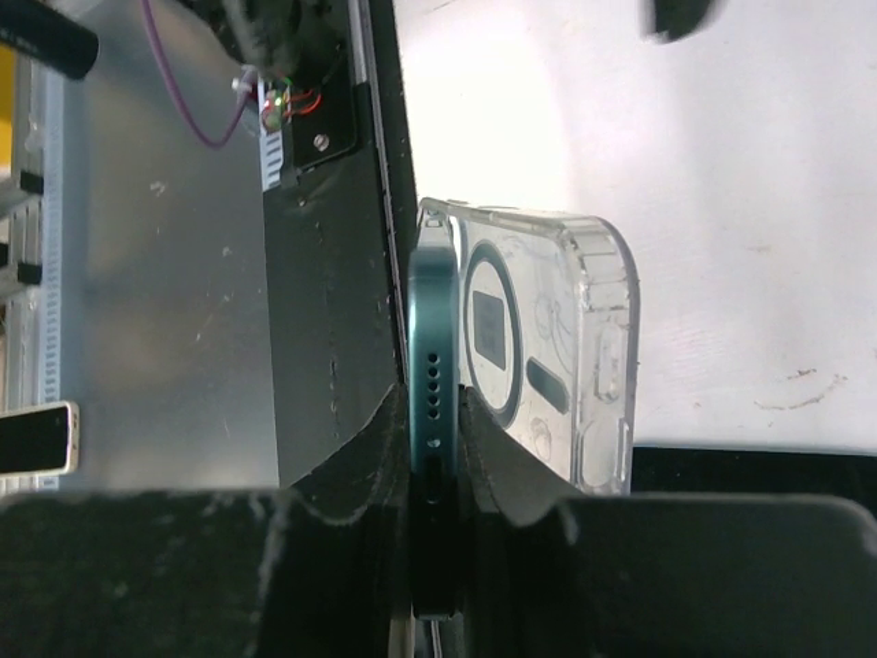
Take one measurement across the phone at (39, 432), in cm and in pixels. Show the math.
Actual size ≈ 7.9 cm
Endpoints: (39, 406), (39, 474)
Apparent size = 474 - 406 = 68 px
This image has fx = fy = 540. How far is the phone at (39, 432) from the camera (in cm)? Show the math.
Distance from the camera = focal length * actual size / apparent size = 540 * 7.9 / 68 = 62.7 cm
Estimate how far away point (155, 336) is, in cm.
55.9
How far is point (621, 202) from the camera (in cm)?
36.4
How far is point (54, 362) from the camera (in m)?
0.634
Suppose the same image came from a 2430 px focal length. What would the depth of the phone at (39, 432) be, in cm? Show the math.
Distance from the camera = focal length * actual size / apparent size = 2430 * 7.9 / 68 = 282.3 cm
